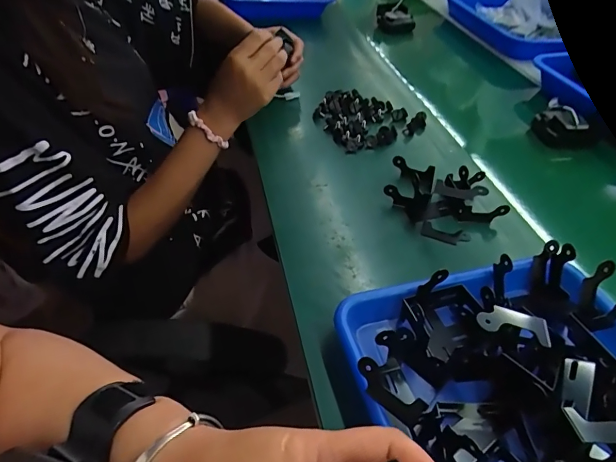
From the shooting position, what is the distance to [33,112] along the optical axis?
0.517 m

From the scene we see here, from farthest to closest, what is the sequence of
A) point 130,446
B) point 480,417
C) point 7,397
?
point 480,417 → point 7,397 → point 130,446

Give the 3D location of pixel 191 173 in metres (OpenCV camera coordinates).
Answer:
(-0.163, -0.080, 0.576)

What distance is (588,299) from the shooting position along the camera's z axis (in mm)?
338

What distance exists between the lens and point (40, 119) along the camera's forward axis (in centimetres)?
52.7

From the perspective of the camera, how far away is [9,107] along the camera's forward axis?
50.1 cm

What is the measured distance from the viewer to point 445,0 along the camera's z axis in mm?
1017

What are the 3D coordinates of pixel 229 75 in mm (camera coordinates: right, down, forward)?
(-99, -195, 519)

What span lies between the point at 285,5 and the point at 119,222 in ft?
2.161

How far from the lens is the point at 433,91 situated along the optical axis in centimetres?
134.8

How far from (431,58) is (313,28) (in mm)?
421

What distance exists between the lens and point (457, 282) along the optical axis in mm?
374

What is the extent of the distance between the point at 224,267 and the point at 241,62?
30.3cm

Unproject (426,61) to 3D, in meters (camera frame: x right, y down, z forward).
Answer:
(0.355, -0.510, 1.241)

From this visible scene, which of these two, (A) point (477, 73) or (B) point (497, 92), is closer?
(B) point (497, 92)

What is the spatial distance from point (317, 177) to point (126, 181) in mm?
305

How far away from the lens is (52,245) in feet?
1.774

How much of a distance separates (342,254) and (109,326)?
1.111 ft

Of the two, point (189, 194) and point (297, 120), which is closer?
point (189, 194)

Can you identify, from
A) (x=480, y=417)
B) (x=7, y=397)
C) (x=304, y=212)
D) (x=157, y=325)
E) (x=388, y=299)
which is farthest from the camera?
(x=157, y=325)

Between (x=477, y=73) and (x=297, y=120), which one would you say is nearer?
(x=297, y=120)

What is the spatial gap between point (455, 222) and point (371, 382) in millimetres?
262

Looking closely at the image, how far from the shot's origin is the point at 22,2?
53.3 centimetres
